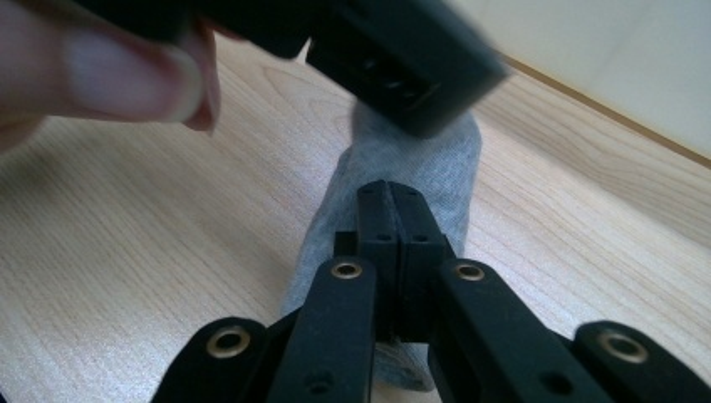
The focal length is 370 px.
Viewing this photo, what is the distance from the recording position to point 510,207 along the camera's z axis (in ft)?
0.451

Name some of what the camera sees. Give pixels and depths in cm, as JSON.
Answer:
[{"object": "grey fabric sock", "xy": [436, 168], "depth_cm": 9.6}]

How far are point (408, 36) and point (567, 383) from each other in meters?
0.061

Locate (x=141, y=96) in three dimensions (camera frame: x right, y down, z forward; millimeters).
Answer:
(-36, -18, 62)

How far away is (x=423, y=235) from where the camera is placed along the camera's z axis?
3.01 inches

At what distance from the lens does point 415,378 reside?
8.6 centimetres

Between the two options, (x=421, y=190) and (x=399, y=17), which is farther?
(x=421, y=190)

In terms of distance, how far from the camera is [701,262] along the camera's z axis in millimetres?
129

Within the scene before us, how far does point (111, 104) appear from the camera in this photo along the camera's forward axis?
0.062 meters

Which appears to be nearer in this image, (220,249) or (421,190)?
(421,190)

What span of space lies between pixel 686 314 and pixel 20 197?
0.233 metres

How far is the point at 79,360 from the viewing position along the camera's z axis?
104 mm

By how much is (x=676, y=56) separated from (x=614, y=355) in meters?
0.133

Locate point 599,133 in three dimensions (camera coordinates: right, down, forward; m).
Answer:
(0.107, -0.030, 0.158)

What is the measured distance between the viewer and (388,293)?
7.8 cm

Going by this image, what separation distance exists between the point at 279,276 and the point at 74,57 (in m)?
0.082

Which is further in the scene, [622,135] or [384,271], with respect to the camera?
[622,135]

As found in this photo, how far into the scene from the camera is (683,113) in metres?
0.142
